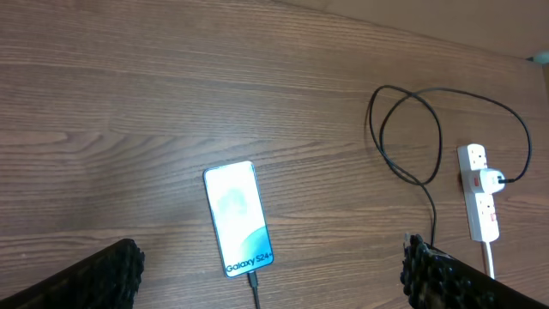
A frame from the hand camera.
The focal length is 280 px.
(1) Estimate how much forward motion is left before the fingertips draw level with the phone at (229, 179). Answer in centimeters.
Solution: In the gripper's forward direction, the gap from the tips to the phone at (229, 179) measures 28.3 centimeters.
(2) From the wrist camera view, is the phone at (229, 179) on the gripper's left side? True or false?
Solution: true
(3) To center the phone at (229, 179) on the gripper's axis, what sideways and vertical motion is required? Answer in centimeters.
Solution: The in-plane displacement from the gripper axis to the phone at (229, 179) amounts to 6.8 centimeters left and 14.2 centimeters down.
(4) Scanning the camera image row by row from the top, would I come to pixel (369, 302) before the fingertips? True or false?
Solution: False.
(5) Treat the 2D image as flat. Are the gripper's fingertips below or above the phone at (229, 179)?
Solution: In the 2D image, the gripper's fingertips are below the phone at (229, 179).
